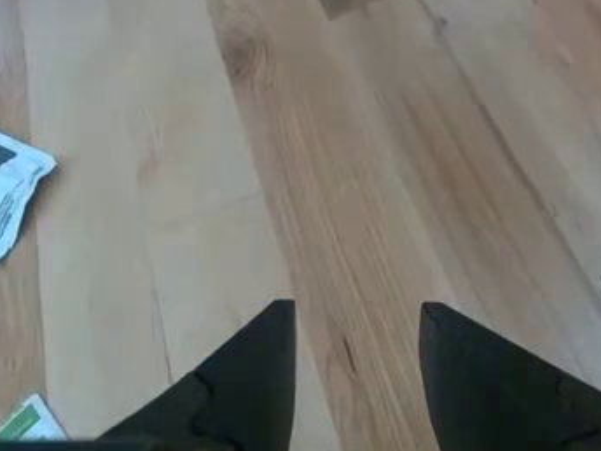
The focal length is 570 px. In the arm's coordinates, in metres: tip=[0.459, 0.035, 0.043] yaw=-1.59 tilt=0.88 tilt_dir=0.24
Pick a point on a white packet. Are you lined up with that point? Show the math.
White packet: at (2, 165)
Going straight down, the gripper lands at: (404, 377)
Error right in the picture: about -0.155 m
Error up in the picture: about 0.094 m
Picture right, in the arm's axes = (cos(yaw), sin(yaw)) = (cos(-1.59), sin(-1.59)) = (-0.019, -1.000)
Picture up, in the arm's axes = (-sin(yaw), cos(yaw)) = (1.000, -0.019)
Move = error right * picture right + error up * picture up = -0.155 * (-0.019, -1.000) + 0.094 * (1.000, -0.019) = (0.097, 0.153) m
Target = tip + move = (0.459, 0.035) + (0.097, 0.153) = (0.556, 0.188) m
Length of the move = sqrt(0.097^2 + 0.153^2) = 0.181 m
Lined up (within 0.02 m)? 0.181 >= 0.02, so no
